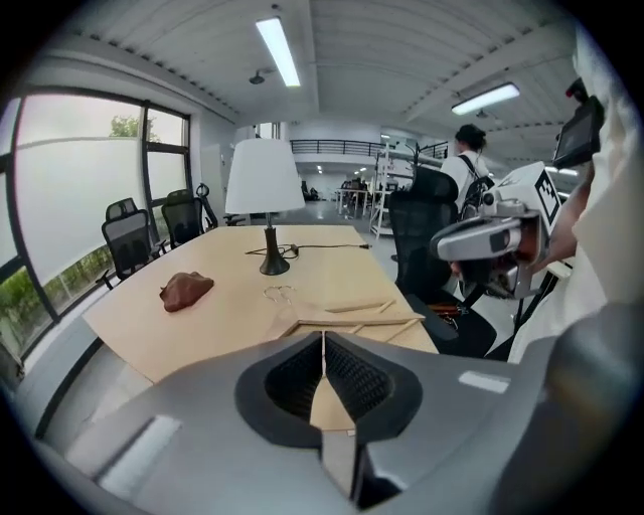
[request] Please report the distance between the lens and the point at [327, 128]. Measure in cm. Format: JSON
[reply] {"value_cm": 390.6}
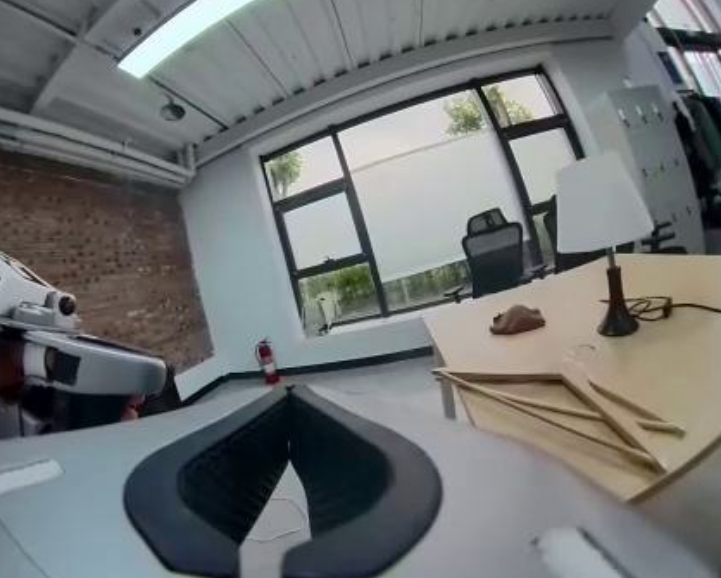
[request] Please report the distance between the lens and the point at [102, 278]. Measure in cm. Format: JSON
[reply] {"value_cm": 149.7}
